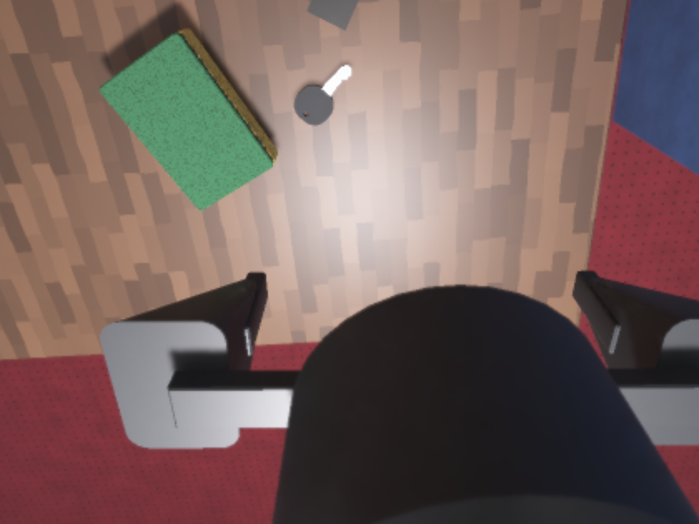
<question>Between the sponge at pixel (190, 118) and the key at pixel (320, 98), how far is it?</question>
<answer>9.0 centimeters</answer>
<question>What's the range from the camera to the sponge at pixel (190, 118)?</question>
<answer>35.6 centimeters</answer>
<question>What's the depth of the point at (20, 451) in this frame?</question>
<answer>152.9 centimeters</answer>
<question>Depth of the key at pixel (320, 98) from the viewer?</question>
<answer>37.2 centimeters</answer>
